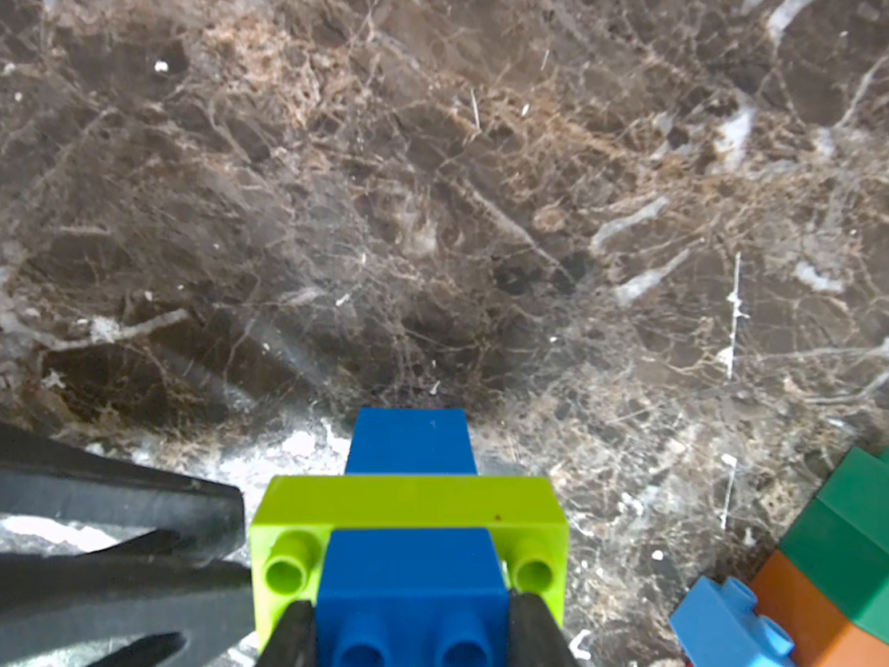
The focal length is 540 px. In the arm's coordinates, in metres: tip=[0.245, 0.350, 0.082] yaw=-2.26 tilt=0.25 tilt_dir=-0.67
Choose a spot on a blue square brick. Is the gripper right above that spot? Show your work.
Blue square brick: pixel (404, 441)
Spot straight below the gripper: (418, 627)
Error right in the image ~ -0.004 m
Error up in the image ~ 0.012 m
Image right, in the arm's axes = (cos(yaw), sin(yaw)) = (cos(-2.26), sin(-2.26)) = (-0.636, -0.772)
Image up, in the arm's axes = (-sin(yaw), cos(yaw)) = (0.772, -0.636)
Move = error right * image right + error up * image up = -0.004 * (-0.636, -0.772) + 0.012 * (0.772, -0.636) = (0.012, -0.005) m
Target = tip + move = (0.245, 0.350) + (0.012, -0.005) = (0.257, 0.345) m
Length of the move = sqrt(0.012**2 + (-0.005)**2) = 0.013 m
Lined up (within 0.02 m)? 0.013 < 0.02, so yes
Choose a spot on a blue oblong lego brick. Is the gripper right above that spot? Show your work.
Blue oblong lego brick: pixel (734, 648)
Spot straight below the gripper: (418, 627)
Error right in the image ~ 0.091 m
Error up in the image ~ -0.047 m
Image right, in the arm's axes = (cos(yaw), sin(yaw)) = (cos(-2.26), sin(-2.26)) = (-0.636, -0.772)
Image up, in the arm's axes = (-sin(yaw), cos(yaw)) = (0.772, -0.636)
Move = error right * image right + error up * image up = 0.091 * (-0.636, -0.772) + (-0.047) * (0.772, -0.636) = (-0.094, -0.040) m
Target = tip + move = (0.245, 0.350) + (-0.094, -0.040) = (0.151, 0.310) m
Length of the move = sqrt((-0.094)**2 + (-0.040)**2) = 0.102 m
Lined up (within 0.02 m)? 0.102 >= 0.02, so no
